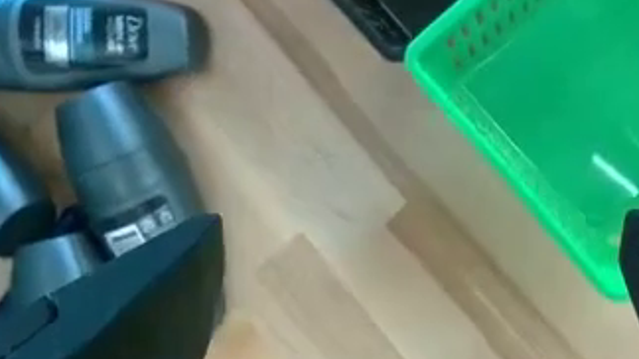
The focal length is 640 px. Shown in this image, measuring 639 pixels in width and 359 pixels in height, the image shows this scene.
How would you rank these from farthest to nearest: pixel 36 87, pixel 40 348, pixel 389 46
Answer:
pixel 36 87 → pixel 389 46 → pixel 40 348

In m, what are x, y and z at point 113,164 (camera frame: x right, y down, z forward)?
(-0.081, -0.006, 0.263)

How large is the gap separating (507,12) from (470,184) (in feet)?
0.241

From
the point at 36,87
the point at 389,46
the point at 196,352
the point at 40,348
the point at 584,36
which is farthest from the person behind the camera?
the point at 36,87

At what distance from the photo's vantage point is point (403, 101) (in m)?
0.277

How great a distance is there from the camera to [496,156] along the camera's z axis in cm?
21.5

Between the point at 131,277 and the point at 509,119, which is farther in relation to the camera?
the point at 509,119

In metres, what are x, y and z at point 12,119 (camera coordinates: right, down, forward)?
(-0.145, -0.029, 0.318)

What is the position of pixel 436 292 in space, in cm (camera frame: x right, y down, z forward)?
(5.0, 4.8, 27.2)

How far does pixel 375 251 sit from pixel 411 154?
44 millimetres

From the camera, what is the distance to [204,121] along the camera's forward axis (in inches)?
11.71

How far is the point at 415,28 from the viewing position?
0.274 m

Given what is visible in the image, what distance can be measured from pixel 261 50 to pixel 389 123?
6.8 centimetres

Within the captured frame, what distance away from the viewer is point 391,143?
0.278 meters

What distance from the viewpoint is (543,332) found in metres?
0.262

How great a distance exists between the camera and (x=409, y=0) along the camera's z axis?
0.275 m

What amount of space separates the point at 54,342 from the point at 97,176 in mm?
207

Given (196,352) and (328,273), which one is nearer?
(196,352)

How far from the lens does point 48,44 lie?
10.75 inches

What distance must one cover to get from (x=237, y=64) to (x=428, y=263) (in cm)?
12.3

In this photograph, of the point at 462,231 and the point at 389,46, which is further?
the point at 462,231

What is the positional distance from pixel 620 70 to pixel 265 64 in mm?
154

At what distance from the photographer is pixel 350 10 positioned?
22.8 cm
